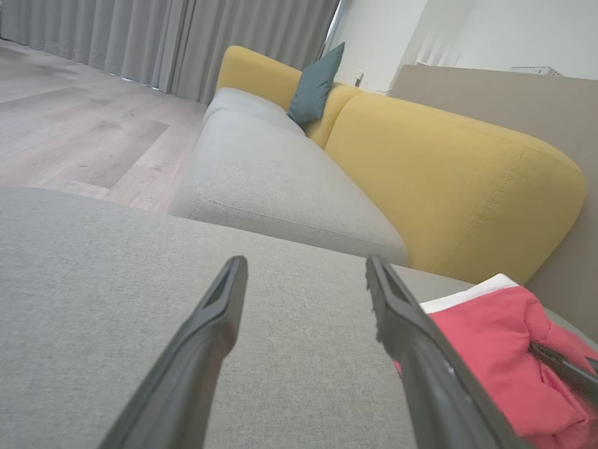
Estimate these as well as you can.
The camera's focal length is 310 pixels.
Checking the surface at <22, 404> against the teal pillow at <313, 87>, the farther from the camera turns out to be the teal pillow at <313, 87>.
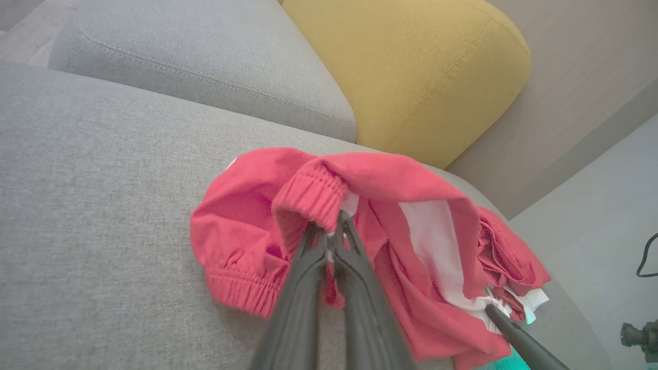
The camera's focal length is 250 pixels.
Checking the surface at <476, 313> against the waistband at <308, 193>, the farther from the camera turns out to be the surface at <476, 313>.
